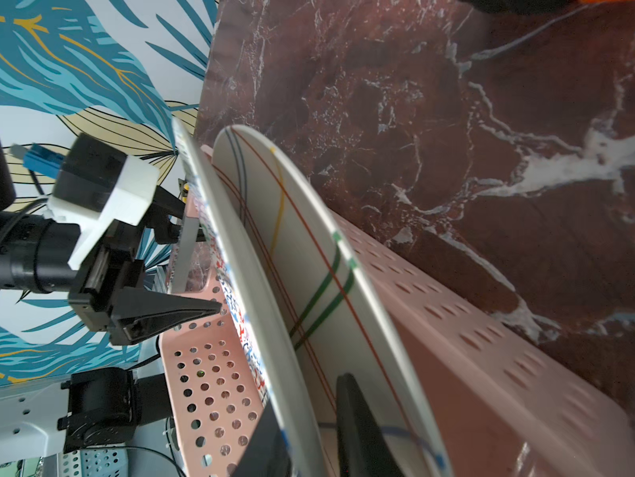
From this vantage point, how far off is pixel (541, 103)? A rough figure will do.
13 centimetres
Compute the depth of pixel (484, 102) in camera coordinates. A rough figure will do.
14 centimetres
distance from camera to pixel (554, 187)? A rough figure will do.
12 centimetres
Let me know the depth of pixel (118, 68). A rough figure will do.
47 centimetres
